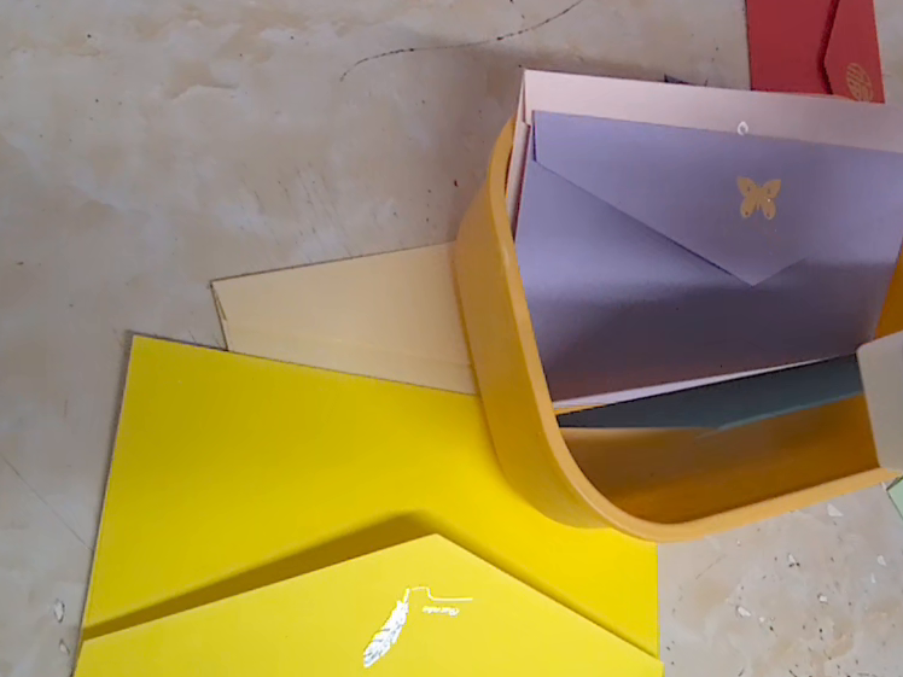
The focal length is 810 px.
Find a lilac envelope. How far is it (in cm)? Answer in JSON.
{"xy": [685, 287], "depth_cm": 33.7}
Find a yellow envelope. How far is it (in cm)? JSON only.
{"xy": [322, 554], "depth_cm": 29.1}
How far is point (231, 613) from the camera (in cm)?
26.7
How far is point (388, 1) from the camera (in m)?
0.367
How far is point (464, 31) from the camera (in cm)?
38.3
